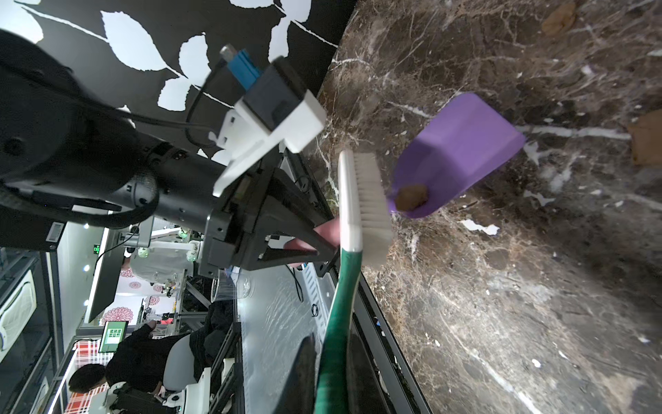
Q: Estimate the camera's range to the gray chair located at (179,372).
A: approx. 104.5cm
